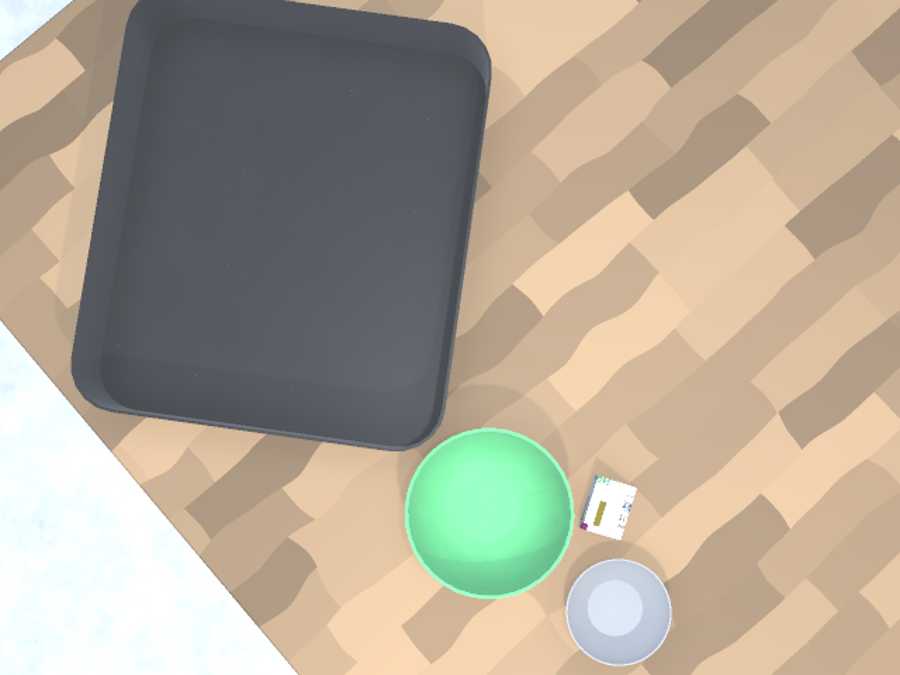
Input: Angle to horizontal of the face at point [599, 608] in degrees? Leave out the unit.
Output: 0
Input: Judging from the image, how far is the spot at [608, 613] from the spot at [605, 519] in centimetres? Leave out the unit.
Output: 9.0
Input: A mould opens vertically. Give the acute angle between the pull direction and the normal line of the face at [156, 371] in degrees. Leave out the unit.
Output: 0
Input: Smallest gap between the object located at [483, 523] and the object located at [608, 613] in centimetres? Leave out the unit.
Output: 3.5
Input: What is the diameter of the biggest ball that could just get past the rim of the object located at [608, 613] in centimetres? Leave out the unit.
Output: 9.5
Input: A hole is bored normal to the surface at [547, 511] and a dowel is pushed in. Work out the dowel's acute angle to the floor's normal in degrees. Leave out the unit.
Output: 50
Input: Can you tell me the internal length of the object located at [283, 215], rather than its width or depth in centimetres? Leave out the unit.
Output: 38.7
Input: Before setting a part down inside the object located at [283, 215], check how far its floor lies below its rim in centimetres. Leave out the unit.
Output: 7.9
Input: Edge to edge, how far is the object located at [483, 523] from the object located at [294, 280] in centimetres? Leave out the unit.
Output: 1.0
